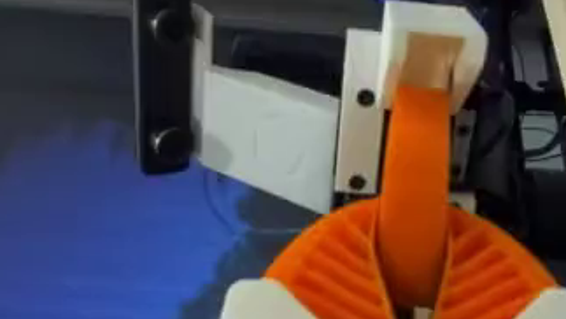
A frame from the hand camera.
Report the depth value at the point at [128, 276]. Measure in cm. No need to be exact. Looks like 303 centimetres.
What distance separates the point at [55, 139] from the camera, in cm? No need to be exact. Around 350 centimetres.
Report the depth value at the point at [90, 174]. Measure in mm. It's about 3372 millimetres away.
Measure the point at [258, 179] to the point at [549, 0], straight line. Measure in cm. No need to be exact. I'd say 53 centimetres.
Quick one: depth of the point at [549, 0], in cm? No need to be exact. 74 centimetres from the camera.
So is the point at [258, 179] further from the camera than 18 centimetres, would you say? Yep.
